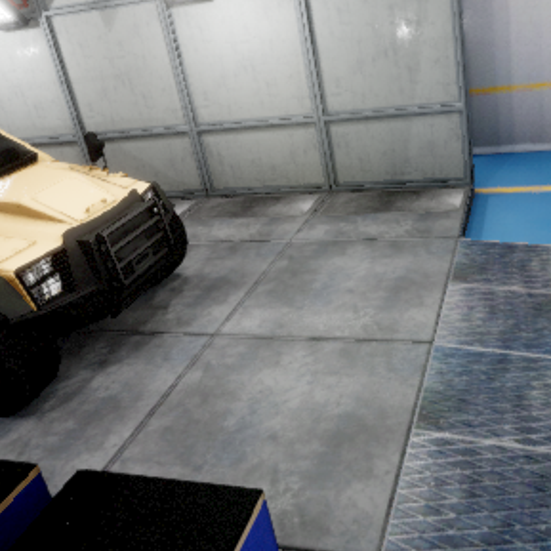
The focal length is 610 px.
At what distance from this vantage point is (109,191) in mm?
5872

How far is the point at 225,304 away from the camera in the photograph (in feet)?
20.5

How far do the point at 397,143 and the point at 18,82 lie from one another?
239 inches

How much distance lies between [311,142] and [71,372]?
4490 mm

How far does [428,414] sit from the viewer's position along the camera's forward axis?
4.22m

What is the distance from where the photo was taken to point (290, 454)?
4.18m

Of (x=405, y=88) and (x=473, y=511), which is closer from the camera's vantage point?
(x=473, y=511)

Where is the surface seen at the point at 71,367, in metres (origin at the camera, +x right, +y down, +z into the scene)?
(-1.76, 0.77, 5.79)

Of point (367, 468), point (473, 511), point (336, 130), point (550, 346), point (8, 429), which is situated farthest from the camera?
point (336, 130)

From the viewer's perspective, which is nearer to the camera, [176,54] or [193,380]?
[193,380]

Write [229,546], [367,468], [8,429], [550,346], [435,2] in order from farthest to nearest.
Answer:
[435,2] → [8,429] → [550,346] → [367,468] → [229,546]

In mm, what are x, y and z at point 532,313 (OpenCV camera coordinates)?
(2244, 318, 5095)

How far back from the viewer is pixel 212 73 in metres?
8.52

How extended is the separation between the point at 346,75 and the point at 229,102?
70.3 inches

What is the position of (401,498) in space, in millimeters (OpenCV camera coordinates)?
(761, 1288, 3657)

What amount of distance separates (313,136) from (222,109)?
1408 millimetres

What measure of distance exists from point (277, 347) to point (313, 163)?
3.99 meters

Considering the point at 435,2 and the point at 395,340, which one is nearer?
the point at 395,340

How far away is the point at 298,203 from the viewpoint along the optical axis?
8454 mm

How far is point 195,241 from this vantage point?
792 cm

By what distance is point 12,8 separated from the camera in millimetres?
8863

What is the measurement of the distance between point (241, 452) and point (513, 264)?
330cm

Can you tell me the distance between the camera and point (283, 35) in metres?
7.87
